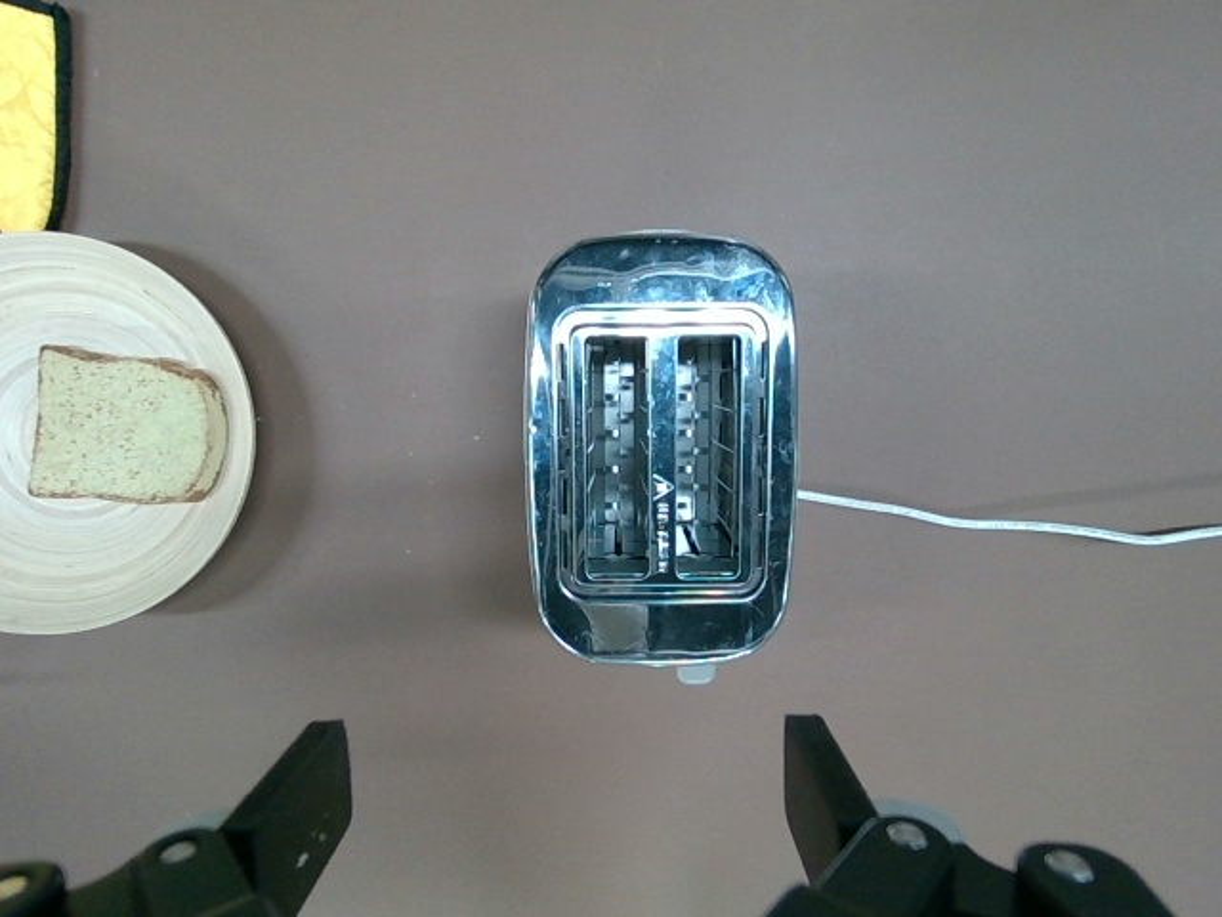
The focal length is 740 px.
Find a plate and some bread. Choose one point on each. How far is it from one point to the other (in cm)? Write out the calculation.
Plate: pixel (86, 564), depth ≈ 58.5 cm
Bread: pixel (134, 430), depth ≈ 57.1 cm
Offset across the image ≈ 11.6 cm
Depth offset = 58.5 - 57.1 = 1.4 cm
Distance = sqrt(offset across the image^2 + depth offset^2) = sqrt(11.6^2 + 1.4^2) = 11.7 cm
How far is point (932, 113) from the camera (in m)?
0.57
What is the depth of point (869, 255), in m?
0.58
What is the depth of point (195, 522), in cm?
57.5
